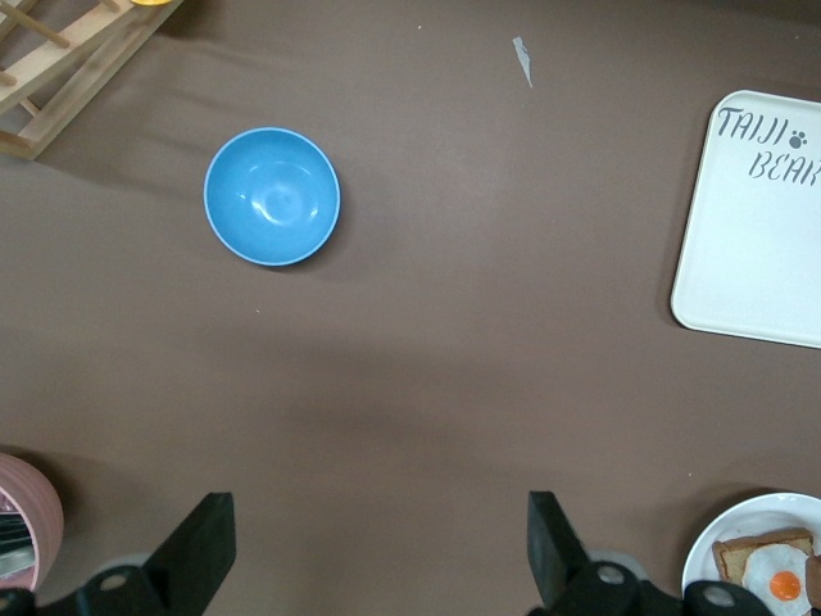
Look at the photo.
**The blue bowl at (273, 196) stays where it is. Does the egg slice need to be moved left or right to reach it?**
Left

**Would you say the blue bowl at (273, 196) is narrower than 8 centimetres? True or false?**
False

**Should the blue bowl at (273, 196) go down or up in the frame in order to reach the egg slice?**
Down

